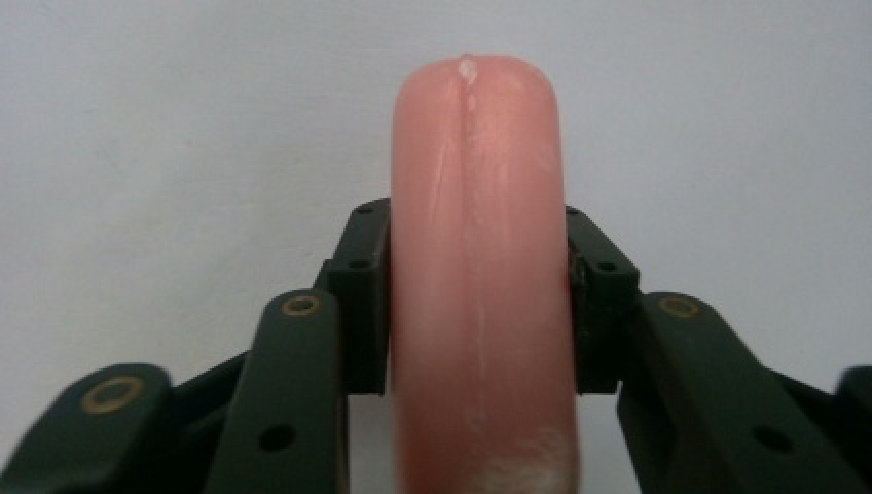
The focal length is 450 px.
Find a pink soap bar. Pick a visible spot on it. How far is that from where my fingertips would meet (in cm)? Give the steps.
Where the fingertips would meet: pixel (455, 227), depth: about 10.8 cm
Pink soap bar: pixel (482, 318), depth: about 7.3 cm
Forward = object depth - fingertip depth = 7.3 - 10.8 = -3.5 cm
Right of the fingertips: about 0.3 cm
Down from the fingertips: about 1.6 cm
Total distance = sqrt(forward^2 + right^2 + down^2) = sqrt((-3.5)^2 + 0.3^2 + 1.6^2) = 3.9 cm
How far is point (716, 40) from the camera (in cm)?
14.1
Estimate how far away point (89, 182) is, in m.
0.118
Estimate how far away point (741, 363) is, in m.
0.062
